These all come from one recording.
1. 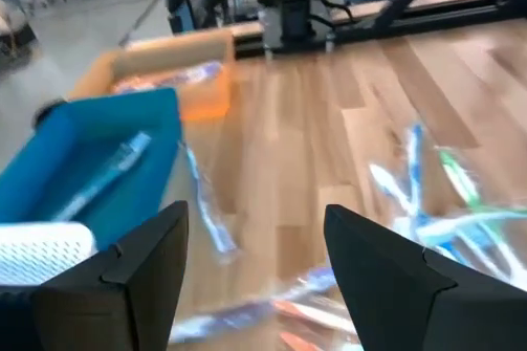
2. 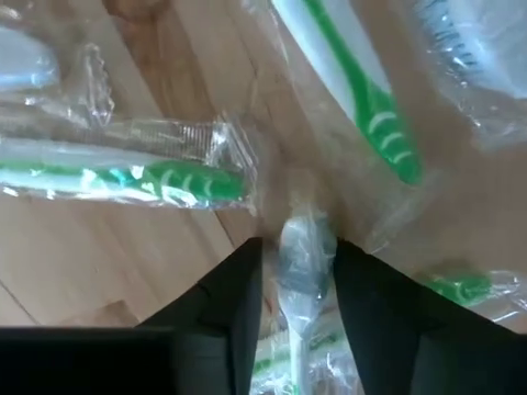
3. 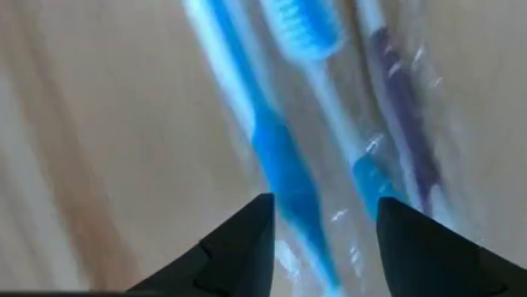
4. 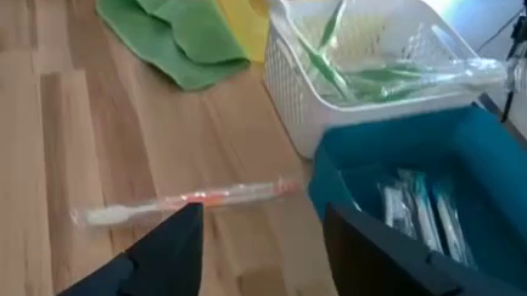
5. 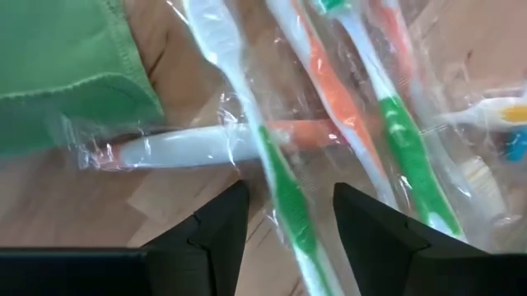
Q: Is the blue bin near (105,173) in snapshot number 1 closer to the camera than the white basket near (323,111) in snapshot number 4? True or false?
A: False
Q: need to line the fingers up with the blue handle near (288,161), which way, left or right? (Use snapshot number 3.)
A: Left
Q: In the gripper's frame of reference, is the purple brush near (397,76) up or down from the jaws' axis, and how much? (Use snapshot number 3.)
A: 1.4 inches up
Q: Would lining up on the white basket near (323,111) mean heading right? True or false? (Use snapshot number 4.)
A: True
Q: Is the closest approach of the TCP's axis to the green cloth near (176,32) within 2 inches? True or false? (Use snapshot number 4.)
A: False
